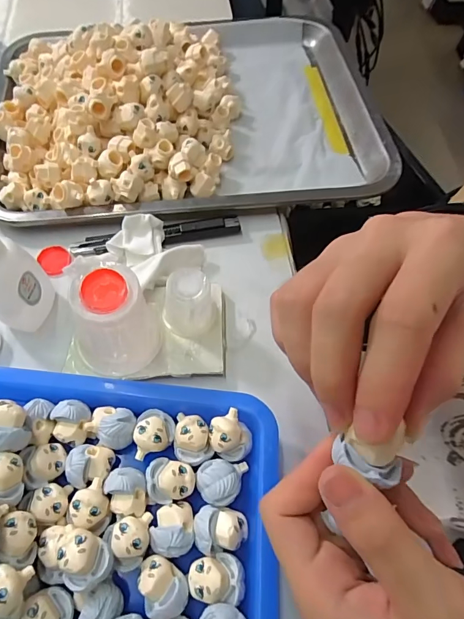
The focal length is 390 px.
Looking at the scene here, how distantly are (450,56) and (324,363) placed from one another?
6.882ft

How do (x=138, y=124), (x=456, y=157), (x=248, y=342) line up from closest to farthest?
(x=248, y=342) → (x=138, y=124) → (x=456, y=157)

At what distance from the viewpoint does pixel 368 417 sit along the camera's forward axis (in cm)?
13.8

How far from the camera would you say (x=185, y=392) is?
23.3cm

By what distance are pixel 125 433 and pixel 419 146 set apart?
181.5 centimetres

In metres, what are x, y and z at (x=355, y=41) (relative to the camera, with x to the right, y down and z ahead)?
(0.272, -0.611, 0.988)

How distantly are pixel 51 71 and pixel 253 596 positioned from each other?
433mm

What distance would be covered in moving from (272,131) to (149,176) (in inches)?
5.51

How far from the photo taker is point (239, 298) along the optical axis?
0.985ft

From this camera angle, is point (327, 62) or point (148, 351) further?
point (327, 62)

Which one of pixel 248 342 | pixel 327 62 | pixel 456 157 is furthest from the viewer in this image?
pixel 456 157

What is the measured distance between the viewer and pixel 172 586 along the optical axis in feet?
0.605

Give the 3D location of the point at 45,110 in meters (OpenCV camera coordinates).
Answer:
(-0.168, -0.176, 0.341)

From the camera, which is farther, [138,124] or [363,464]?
[138,124]

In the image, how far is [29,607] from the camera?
164 mm

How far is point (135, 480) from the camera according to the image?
0.206 meters

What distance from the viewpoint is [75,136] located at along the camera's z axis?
0.320 meters

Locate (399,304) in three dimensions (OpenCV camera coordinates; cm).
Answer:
(5.4, -0.1, 14.1)

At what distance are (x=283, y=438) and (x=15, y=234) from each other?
0.834 feet

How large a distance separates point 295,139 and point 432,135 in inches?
61.73

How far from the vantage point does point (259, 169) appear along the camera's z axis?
1.202 feet

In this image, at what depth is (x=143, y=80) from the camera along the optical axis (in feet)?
1.094
